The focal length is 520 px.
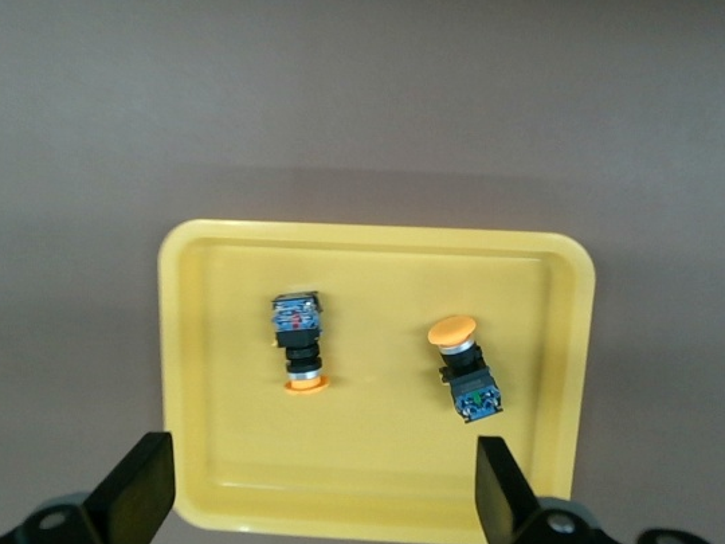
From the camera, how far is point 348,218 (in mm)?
419

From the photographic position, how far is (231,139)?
0.41 m

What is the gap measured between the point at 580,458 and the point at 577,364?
10.0 centimetres

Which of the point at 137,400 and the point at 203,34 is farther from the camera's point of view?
the point at 137,400

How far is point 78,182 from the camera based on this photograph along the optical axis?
42.6 centimetres

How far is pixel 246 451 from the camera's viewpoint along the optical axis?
46.1cm

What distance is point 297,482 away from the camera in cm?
46.4

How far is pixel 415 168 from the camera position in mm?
408

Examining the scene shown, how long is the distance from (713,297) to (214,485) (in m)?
0.45

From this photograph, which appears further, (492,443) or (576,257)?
(576,257)

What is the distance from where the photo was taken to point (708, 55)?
0.38 m

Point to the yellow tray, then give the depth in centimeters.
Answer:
(200, 473), 45.9 centimeters

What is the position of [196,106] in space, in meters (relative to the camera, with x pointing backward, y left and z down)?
(-0.409, 0.132, -0.132)

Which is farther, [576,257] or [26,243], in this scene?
[26,243]

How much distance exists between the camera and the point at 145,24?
1.313 feet

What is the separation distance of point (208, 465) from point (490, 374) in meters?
0.26

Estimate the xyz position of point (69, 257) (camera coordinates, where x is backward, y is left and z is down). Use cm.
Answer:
(-43.9, 24.9, -1.3)

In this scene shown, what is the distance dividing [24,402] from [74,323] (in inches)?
3.60
